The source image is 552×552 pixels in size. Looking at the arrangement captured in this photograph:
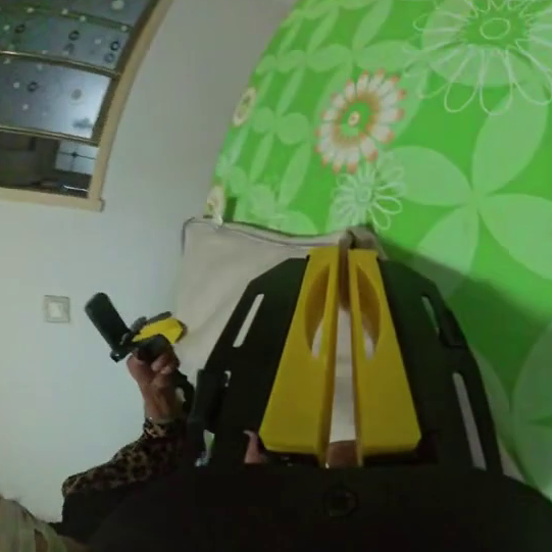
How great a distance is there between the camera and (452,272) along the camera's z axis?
0.126 metres

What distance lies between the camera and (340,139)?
0.206 metres

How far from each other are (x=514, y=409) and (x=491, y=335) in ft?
0.127

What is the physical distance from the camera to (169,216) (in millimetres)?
1675

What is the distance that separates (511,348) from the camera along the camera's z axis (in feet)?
0.315

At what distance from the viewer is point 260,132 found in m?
0.324

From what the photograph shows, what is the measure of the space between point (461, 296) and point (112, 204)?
69.34 inches

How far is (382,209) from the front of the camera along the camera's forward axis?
16.8cm

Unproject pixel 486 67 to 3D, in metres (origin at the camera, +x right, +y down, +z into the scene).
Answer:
(0.111, -0.125, 0.108)

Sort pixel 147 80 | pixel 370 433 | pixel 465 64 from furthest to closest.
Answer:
pixel 147 80, pixel 465 64, pixel 370 433

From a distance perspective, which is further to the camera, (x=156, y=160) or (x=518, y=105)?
(x=156, y=160)

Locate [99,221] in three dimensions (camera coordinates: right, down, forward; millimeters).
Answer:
(-1010, -301, 1484)

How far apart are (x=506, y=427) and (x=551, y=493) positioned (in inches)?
1.75

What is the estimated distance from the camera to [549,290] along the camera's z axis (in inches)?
3.29

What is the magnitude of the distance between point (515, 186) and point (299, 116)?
0.216 metres

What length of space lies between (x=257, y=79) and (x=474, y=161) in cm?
35.7

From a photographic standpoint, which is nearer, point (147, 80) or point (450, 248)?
point (450, 248)

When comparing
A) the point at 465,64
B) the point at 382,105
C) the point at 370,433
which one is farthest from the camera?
the point at 382,105

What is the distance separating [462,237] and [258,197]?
22.4 cm

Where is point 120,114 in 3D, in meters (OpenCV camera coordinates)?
(-0.894, -0.860, 1.352)

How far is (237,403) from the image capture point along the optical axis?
69 millimetres

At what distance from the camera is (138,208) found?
1.572 metres

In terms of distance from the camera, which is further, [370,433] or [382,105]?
[382,105]
